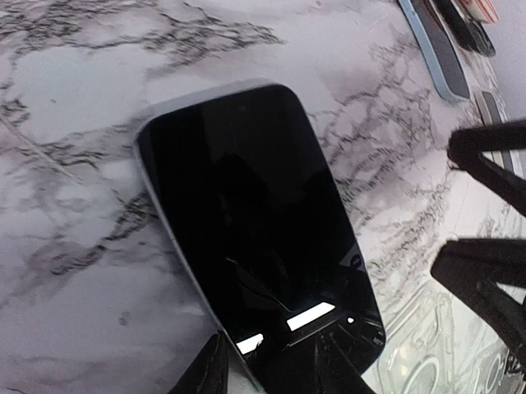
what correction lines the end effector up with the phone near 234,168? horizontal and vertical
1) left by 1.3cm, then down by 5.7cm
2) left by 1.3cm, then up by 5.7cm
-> 2)
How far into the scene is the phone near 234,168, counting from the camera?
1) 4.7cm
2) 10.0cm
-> 2)
